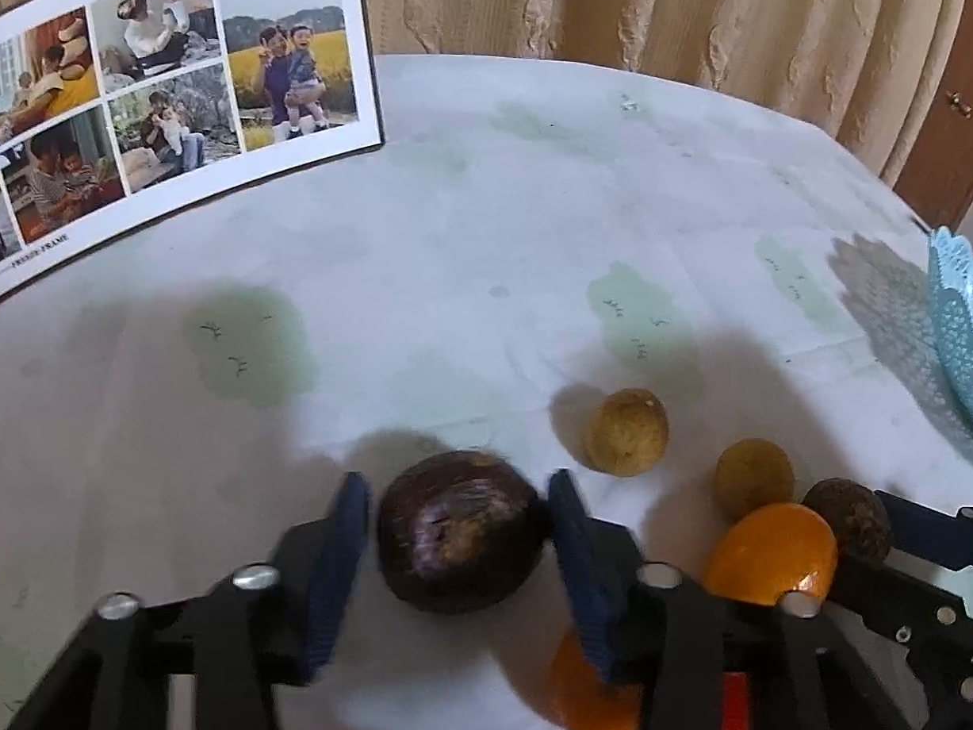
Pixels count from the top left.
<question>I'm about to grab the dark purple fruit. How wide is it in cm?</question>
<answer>4.1</answer>
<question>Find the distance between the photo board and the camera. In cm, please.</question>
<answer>17.3</answer>
